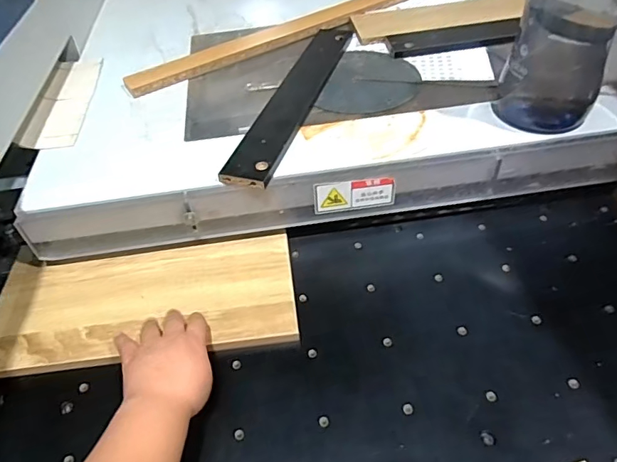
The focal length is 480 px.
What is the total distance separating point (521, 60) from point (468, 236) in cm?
21.7

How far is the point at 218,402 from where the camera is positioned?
484mm

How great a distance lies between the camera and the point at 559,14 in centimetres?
51.6

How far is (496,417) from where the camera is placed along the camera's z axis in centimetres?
46.2

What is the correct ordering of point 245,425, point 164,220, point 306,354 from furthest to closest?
point 164,220 > point 306,354 > point 245,425

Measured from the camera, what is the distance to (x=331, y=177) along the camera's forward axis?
0.569 m

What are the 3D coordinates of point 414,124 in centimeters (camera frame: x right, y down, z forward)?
(13.5, -13.7, 61.6)

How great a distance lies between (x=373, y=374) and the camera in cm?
50.0

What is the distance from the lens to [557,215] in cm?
64.7

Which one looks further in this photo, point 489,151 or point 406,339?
point 489,151

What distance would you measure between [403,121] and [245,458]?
0.435 meters

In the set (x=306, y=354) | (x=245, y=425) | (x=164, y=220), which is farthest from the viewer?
(x=164, y=220)

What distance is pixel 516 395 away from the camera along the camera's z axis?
0.476m

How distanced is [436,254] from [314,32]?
0.447 meters

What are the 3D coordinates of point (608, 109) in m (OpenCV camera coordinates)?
(0.368, -0.150, 0.600)

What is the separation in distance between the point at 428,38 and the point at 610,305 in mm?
470

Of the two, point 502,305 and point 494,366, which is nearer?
point 494,366

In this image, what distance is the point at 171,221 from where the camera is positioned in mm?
577

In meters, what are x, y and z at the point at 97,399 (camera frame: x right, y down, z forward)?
(-0.227, 0.182, 0.504)

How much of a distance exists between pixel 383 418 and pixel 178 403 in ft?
0.653

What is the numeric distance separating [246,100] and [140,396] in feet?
1.466

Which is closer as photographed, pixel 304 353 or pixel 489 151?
pixel 304 353

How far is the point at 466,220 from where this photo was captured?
2.117 feet
